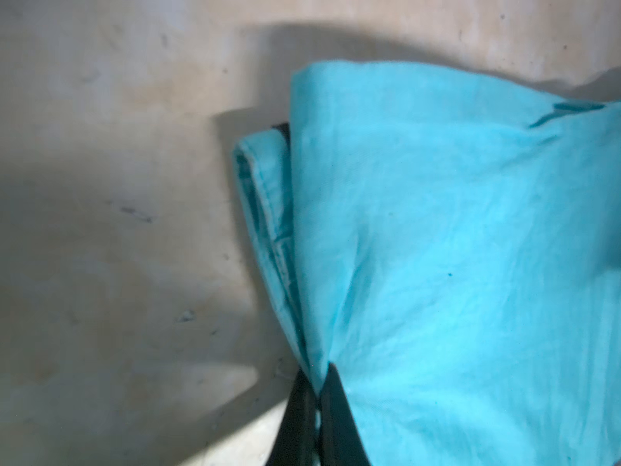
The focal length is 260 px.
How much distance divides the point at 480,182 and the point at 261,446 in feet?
0.412

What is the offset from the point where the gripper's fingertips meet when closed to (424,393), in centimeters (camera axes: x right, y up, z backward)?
(4.1, -1.1, -0.9)

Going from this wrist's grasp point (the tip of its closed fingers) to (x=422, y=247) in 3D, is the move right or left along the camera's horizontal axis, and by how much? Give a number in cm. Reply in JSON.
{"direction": "right", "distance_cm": 3.6}

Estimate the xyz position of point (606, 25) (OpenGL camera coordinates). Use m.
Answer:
(0.177, 0.116, -0.147)

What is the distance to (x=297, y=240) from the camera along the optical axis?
0.262 ft

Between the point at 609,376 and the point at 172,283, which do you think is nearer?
the point at 172,283

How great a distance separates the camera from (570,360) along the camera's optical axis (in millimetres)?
150

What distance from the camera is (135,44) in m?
0.069

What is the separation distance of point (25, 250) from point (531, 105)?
18.8 cm

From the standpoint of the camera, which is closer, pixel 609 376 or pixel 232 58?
pixel 232 58

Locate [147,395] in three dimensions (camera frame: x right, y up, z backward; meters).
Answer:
(-0.048, -0.046, -0.080)

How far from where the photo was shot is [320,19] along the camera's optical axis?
0.083m

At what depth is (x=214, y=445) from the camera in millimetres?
89

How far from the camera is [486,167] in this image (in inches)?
4.04

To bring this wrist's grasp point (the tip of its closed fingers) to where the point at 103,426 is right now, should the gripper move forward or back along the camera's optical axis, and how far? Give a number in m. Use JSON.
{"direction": "back", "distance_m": 0.018}

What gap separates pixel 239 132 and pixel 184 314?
0.054 m

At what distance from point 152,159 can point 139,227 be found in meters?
0.018

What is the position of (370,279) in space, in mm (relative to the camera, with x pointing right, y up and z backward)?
(21, -15, -88)

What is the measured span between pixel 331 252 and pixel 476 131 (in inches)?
2.90

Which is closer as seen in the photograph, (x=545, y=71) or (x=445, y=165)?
(x=445, y=165)

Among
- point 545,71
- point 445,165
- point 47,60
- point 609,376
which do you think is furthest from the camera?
point 609,376

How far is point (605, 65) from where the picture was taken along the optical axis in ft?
0.492

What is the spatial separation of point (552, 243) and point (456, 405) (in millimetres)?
93

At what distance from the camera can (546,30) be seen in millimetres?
127

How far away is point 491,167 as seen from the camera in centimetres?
10.4

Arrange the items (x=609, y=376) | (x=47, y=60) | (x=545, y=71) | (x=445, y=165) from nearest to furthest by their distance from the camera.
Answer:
(x=47, y=60) < (x=445, y=165) < (x=545, y=71) < (x=609, y=376)

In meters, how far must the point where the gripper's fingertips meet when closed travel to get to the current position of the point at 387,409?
0.028
